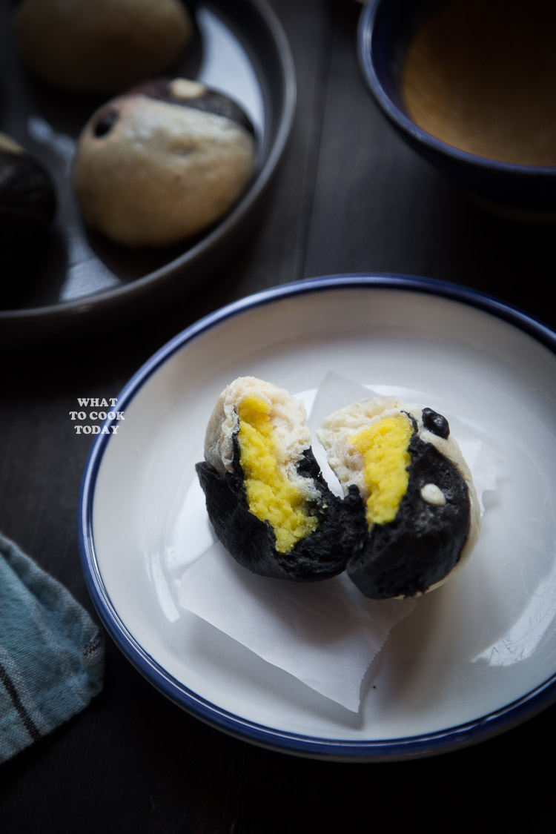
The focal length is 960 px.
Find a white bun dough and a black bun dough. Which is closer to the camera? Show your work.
White bun dough: pixel (162, 162), depth ≈ 36.1 cm
Black bun dough: pixel (419, 508), depth ≈ 26.1 cm
Comparison: 26.1 < 36.1
Closer to the camera: black bun dough
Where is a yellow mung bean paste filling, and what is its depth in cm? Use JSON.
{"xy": [270, 476], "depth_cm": 28.0}
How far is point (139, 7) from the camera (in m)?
0.405
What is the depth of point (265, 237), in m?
0.382
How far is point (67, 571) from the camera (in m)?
0.318
